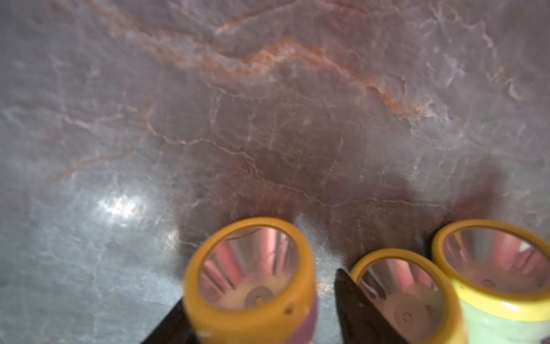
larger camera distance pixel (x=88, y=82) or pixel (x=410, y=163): pixel (x=410, y=163)
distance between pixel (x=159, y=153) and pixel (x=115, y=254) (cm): 4.8
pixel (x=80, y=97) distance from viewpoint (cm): 6.7
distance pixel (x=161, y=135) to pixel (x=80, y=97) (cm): 2.7
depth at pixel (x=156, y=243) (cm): 8.6
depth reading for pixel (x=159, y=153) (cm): 7.6
